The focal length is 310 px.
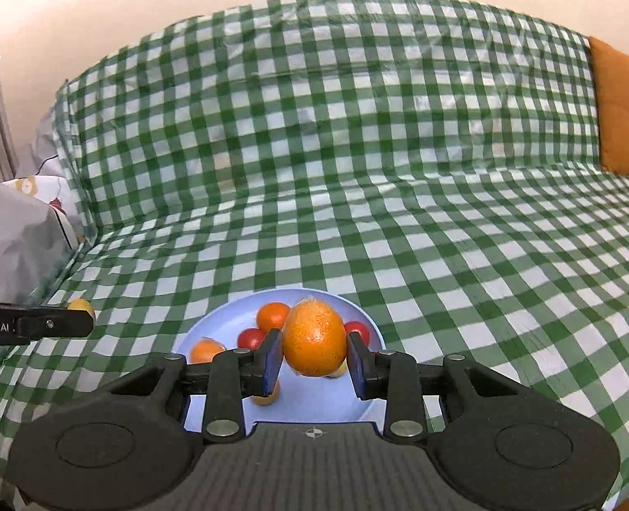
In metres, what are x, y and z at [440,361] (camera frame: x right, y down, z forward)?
(0.115, 0.095, 0.254)

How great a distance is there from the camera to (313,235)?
47.0 centimetres

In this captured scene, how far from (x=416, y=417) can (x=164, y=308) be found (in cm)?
39.3

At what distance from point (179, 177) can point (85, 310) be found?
19.30 inches

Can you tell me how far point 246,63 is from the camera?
0.527 metres

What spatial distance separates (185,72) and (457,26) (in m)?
0.607

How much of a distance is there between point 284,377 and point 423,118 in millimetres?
568

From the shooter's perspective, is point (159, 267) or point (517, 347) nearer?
point (517, 347)

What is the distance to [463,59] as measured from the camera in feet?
1.756

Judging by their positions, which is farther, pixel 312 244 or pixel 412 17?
pixel 412 17

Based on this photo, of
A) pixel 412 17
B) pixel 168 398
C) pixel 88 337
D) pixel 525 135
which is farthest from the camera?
pixel 525 135

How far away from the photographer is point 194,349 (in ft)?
0.863

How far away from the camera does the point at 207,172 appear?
0.605 meters

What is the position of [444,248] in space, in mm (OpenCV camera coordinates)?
(176, -11, 398)

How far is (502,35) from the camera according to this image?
1.674ft

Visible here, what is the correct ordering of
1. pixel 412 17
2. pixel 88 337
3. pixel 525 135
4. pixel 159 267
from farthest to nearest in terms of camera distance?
pixel 525 135 → pixel 412 17 → pixel 159 267 → pixel 88 337

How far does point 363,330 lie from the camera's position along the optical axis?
0.897 ft

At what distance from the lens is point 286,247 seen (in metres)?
0.452

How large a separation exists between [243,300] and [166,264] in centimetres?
20.5

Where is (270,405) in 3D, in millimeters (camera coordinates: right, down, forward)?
(-37, 126, 241)

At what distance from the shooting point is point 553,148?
596mm

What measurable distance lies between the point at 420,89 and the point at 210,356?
2.026 ft

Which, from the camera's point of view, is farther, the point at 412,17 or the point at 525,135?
the point at 525,135
